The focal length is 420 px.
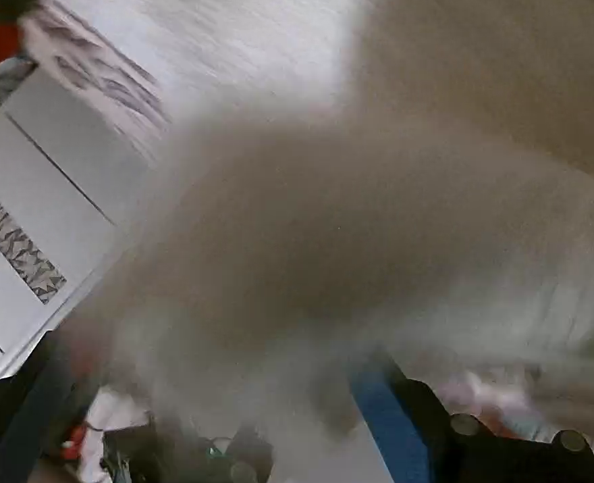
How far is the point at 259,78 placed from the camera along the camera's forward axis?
370mm

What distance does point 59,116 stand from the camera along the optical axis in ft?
4.983

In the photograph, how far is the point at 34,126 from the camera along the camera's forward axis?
1487mm

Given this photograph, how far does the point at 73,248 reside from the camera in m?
1.474

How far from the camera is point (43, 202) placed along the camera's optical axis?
146.5 cm

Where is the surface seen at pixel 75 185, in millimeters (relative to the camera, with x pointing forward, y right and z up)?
(1504, -887, 226)

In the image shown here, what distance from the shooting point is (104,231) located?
59.51 inches

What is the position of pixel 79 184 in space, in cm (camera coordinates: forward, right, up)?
(150.8, -87.3, 23.2)

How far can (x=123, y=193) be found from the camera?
5.072 feet

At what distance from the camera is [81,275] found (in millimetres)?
1467

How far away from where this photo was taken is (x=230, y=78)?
1.325 ft
